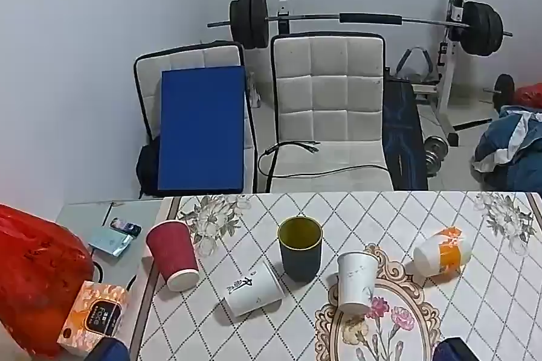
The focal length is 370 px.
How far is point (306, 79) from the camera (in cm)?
121.5
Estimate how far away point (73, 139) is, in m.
0.861
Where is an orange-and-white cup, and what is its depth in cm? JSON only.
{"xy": [443, 252], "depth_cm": 58.0}
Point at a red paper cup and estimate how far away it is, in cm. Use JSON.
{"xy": [172, 253], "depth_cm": 62.0}
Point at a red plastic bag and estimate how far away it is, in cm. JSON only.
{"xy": [20, 265], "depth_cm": 51.5}
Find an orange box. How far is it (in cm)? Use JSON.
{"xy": [93, 317], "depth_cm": 56.2}
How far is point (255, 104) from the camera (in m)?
2.283
